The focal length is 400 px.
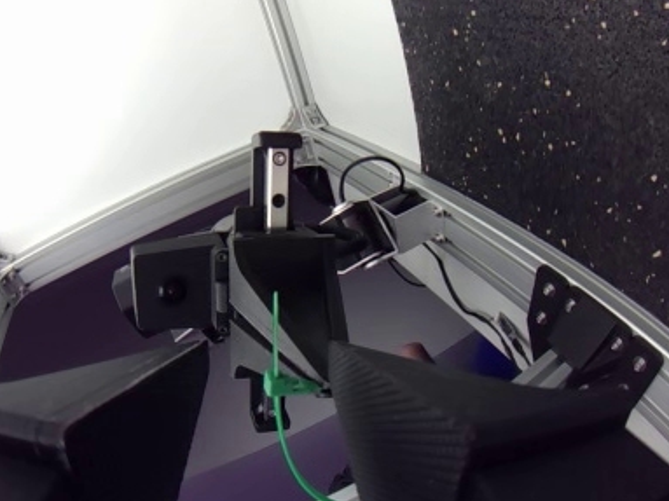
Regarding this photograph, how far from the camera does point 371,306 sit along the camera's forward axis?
183.6cm

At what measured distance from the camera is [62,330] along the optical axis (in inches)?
63.73

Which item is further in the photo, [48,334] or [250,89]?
[48,334]

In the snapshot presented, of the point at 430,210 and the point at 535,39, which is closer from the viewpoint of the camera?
the point at 535,39

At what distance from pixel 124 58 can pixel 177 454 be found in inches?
28.81

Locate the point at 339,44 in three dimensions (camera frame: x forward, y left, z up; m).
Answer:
(0.566, -0.017, 0.323)

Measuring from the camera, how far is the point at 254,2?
0.652 meters

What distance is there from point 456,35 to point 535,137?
123 mm

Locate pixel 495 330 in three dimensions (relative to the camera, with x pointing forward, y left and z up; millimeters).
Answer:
(511, -225, -109)

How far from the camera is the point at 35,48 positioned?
19.52 inches

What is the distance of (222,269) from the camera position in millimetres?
196

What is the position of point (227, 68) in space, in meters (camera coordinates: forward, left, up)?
(0.695, 0.198, 0.355)

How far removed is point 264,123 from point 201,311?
0.654 metres

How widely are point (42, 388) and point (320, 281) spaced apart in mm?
130

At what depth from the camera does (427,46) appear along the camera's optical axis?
38.4 centimetres

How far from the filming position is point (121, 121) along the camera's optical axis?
644mm

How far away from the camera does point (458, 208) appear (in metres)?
0.445

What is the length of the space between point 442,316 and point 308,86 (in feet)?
4.145

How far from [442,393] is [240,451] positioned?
1547mm

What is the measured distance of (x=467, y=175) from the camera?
17.20 inches

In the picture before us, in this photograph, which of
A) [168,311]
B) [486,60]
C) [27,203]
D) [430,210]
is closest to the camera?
[168,311]

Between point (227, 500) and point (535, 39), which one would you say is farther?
point (227, 500)

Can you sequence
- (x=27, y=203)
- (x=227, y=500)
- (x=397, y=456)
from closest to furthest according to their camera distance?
(x=397, y=456) < (x=27, y=203) < (x=227, y=500)
